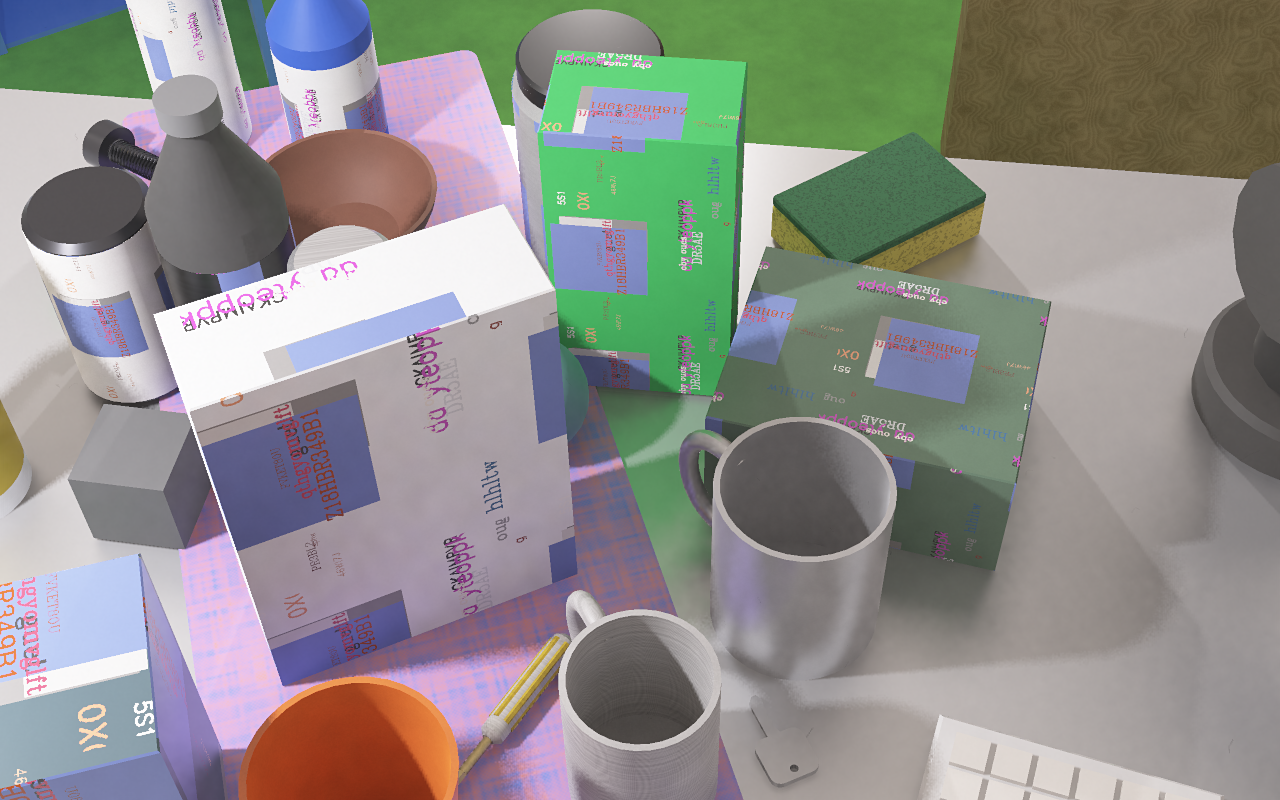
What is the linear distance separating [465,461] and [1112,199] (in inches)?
19.06

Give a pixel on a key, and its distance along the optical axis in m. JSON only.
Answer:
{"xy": [782, 750], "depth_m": 0.784}

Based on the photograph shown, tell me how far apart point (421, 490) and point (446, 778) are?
0.434ft

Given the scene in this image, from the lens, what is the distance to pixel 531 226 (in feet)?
3.15

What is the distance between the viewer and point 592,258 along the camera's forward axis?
0.86 meters

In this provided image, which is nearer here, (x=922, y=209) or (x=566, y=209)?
(x=566, y=209)

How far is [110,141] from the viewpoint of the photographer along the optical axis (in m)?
1.04

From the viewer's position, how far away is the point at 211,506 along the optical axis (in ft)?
2.90

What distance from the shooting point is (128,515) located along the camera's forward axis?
85.0 centimetres

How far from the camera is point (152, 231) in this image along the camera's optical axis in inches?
32.27

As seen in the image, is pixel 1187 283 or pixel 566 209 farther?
pixel 1187 283

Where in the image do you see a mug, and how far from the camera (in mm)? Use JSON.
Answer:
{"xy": [638, 703], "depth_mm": 786}

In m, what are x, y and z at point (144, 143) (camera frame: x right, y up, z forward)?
(-0.316, 0.164, 1.074)

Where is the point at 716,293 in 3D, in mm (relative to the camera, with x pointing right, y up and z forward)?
(39, 55, 865)

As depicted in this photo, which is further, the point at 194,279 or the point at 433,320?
the point at 194,279

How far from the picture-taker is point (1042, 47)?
218.8 cm

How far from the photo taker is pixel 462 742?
791mm

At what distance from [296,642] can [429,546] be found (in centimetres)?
7.9

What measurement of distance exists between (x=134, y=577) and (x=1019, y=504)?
45.3 cm
